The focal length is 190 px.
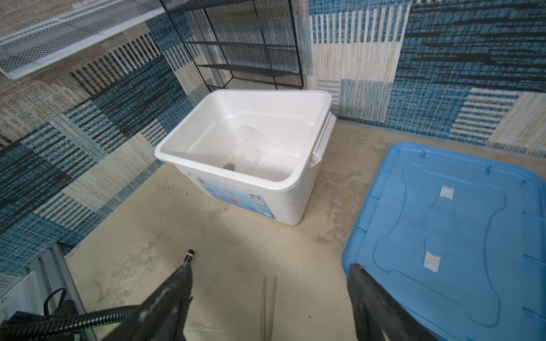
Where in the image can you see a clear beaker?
(245, 144)

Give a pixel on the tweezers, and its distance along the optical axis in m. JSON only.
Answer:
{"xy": [264, 310], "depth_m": 0.331}

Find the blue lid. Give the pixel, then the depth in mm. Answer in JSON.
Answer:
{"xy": [443, 236], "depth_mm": 328}

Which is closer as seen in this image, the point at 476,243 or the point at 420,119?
the point at 476,243

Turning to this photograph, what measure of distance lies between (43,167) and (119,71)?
12.12 inches

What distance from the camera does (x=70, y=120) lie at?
513 mm

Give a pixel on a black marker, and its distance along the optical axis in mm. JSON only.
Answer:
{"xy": [189, 256], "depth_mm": 414}

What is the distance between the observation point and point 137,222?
530 mm

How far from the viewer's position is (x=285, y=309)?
325mm

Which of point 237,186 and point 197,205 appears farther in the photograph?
point 197,205

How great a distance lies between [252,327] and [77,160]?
626 mm

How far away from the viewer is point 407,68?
0.433 m

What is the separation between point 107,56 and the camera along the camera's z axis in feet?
1.758

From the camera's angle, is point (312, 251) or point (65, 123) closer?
point (312, 251)

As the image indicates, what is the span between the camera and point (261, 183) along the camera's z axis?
0.922ft

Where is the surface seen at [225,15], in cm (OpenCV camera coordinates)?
(-14.3, -45.6, 61.2)

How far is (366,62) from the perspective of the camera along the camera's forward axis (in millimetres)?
472

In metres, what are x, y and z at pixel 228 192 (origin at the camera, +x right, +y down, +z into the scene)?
(-0.086, 0.047, 0.400)

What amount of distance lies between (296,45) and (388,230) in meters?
0.459

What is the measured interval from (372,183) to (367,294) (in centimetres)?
38.1

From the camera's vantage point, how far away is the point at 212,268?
39.8cm
